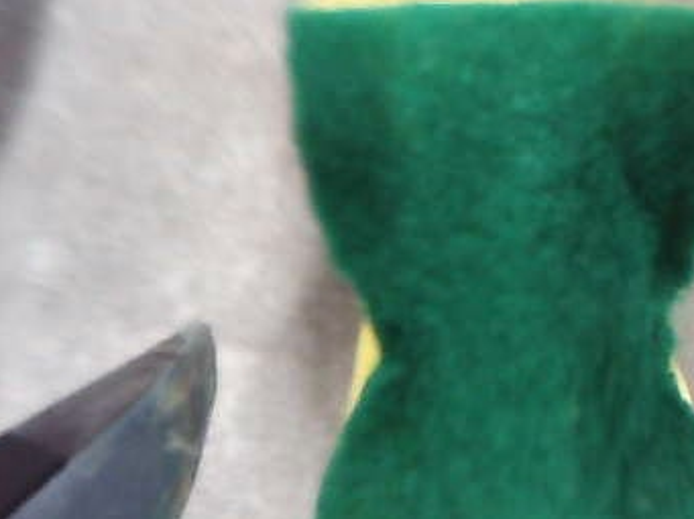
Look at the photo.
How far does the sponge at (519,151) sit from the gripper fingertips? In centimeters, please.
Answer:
approx 3.0cm
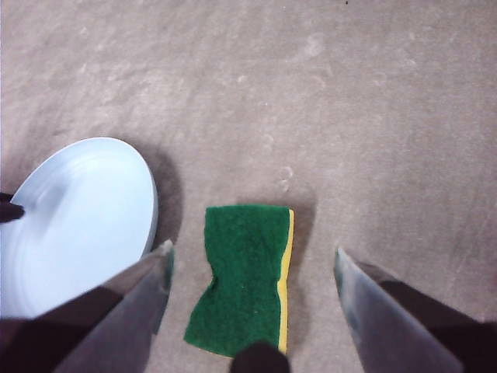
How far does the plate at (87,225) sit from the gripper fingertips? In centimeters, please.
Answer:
approx 27.6cm
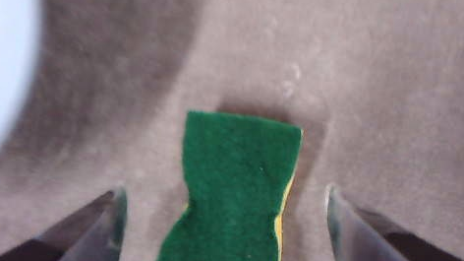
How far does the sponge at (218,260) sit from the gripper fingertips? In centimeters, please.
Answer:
approx 11.3cm
